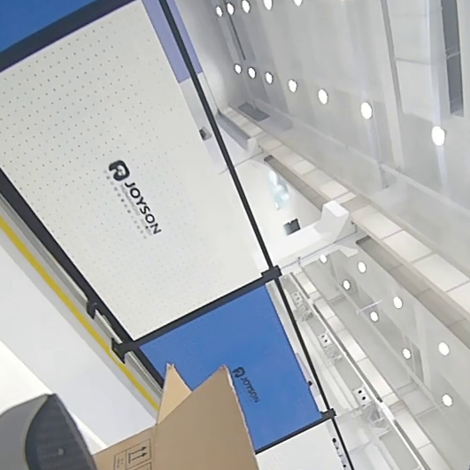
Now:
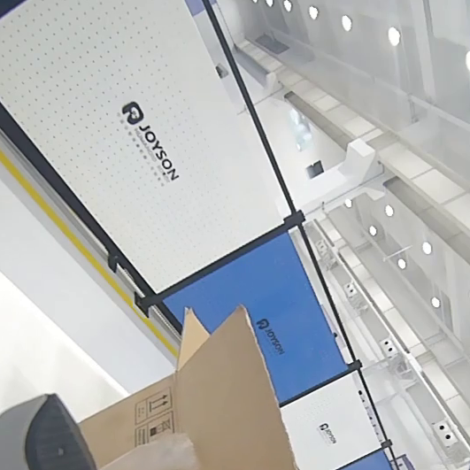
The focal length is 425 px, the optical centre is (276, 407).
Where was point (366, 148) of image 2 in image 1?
[340, 209]
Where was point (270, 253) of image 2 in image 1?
[247, 304]
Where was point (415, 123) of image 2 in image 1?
[385, 188]
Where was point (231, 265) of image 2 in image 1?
[209, 315]
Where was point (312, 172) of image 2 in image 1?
[288, 229]
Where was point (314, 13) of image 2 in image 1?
[293, 86]
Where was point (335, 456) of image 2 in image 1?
out of view
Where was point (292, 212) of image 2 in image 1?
[269, 267]
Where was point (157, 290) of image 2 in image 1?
[135, 337]
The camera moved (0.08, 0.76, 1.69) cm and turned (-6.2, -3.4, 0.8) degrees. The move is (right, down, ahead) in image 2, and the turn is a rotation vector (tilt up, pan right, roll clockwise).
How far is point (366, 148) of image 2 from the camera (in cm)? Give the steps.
Match in image 1: (340, 209)
Lens distortion: too large to triangulate
Depth by eye ≈ 728.8 cm
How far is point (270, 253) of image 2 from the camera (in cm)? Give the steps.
Match in image 1: (247, 304)
Lens distortion: small
Corrected for the turn = (247, 304) rotated by (6.2, 3.4, -0.8) degrees = (270, 254)
Disparity in y = 254 − 253 = 1 px, too small to triangulate
Depth by eye ≈ 270.6 cm
